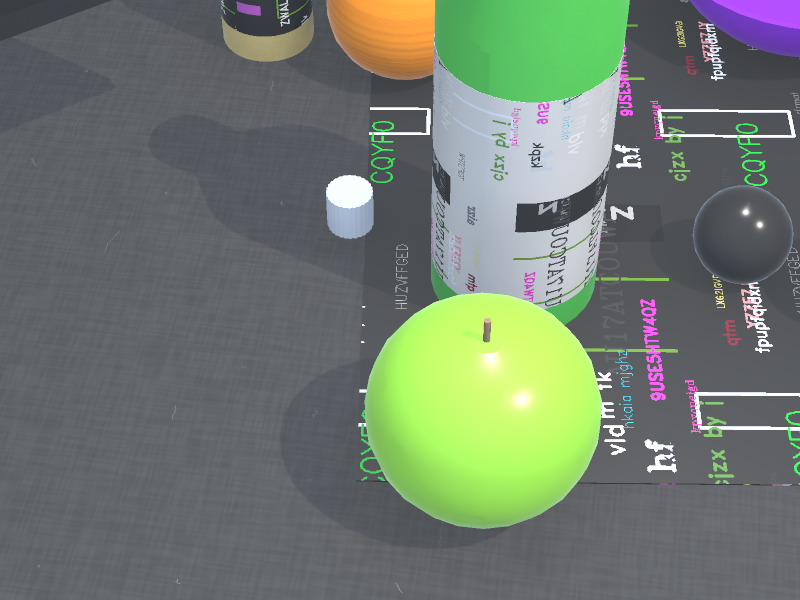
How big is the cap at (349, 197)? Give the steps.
Physical size: about 2.6 cm
Endpoints: (348, 175), (351, 238)
Apparent size = sqrt((351 - 348)^2 + (238 - 175)^2) = 63 px
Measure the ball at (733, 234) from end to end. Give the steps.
Physical size: about 3.9 cm
Endpoints: (693, 234), (792, 234)
Apparent size = 792 - 693 = 99 px
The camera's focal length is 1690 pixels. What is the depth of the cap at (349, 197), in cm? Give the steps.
Depth = focal length * physical size / apparent size = 1690 * 2.6 / 63 = 69.7 cm
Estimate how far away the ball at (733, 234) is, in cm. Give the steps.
Depth = focal length * physical size / apparent size = 1690 * 3.9 / 99 = 66.6 cm
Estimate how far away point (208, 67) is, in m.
0.784
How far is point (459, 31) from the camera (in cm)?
57.3
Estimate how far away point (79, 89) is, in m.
0.774
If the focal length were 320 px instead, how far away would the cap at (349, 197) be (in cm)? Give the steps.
Depth = focal length * physical size / apparent size = 320 * 2.6 / 63 = 13.2 cm
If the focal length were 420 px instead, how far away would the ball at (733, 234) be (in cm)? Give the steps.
Depth = focal length * physical size / apparent size = 420 * 3.9 / 99 = 16.5 cm
